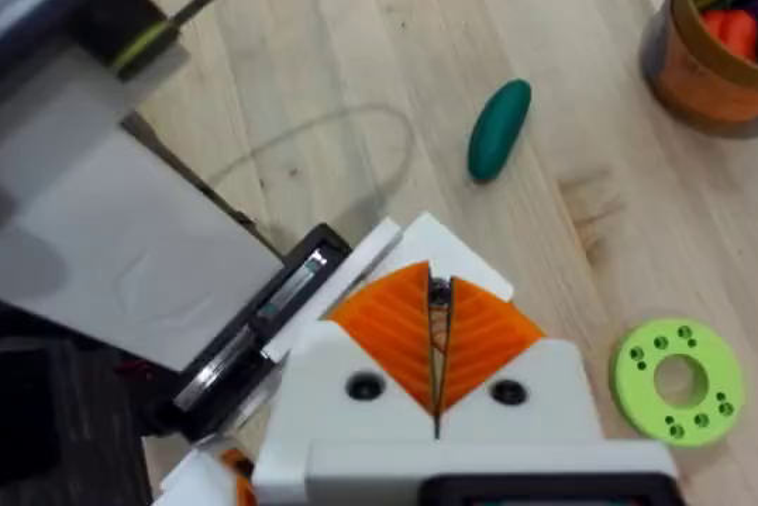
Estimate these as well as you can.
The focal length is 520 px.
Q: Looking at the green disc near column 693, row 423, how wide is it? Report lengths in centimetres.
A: It's about 9.0 cm across.
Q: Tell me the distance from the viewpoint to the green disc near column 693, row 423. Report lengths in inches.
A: The depth is 14.1 in.
